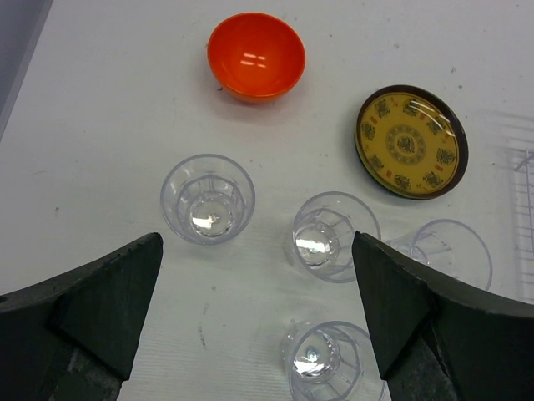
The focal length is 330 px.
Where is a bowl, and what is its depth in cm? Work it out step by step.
Pixel: (256, 56)
Endpoints: (214, 77), (298, 35)
Apparent span = sqrt((298 - 214)^2 + (77 - 35)^2) = 94 px
Physical span ≈ 11.3 cm
Depth = focal length * physical span / apparent span = 330 * 11.3 / 94 = 39.7 cm
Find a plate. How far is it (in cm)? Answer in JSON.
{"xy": [411, 143], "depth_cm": 41.0}
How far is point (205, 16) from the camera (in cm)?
43.6
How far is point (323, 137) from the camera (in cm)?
41.2
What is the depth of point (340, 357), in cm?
34.9
